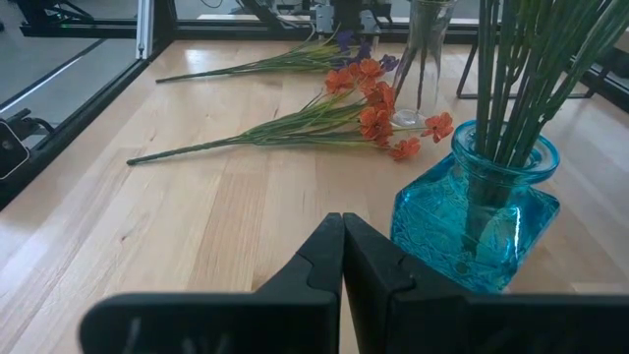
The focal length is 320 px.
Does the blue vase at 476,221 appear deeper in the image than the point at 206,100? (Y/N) N
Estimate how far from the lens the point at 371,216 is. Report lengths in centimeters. Depth: 28.1 cm.
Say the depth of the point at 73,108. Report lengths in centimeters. It's 39.9 cm away.
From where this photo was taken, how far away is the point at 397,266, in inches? It's roughly 2.7 in from the lens.
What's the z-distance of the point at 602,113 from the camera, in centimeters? Close to 42.9 cm.
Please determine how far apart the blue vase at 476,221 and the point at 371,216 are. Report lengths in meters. 0.130 m or so.
